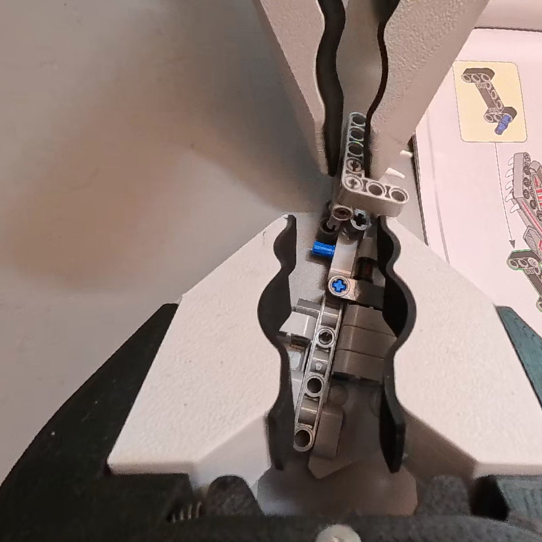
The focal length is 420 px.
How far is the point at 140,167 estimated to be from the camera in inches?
6.77

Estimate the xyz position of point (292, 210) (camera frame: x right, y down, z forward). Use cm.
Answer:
(1.0, -2.4, 16.7)

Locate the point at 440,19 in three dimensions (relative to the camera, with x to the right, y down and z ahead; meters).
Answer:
(0.043, -0.063, 0.098)

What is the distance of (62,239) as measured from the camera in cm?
16.4

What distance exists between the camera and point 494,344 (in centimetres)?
7.8

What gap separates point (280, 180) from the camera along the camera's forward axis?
0.170 m

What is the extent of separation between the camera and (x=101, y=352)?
5.99 inches

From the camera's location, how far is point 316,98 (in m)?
0.124

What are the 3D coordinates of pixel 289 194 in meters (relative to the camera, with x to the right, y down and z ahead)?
(0.009, -0.031, 0.169)

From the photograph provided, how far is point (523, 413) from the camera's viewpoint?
6.5cm

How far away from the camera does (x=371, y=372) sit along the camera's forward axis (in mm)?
137

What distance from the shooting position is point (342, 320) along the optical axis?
0.142 metres

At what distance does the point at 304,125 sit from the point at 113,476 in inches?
4.39
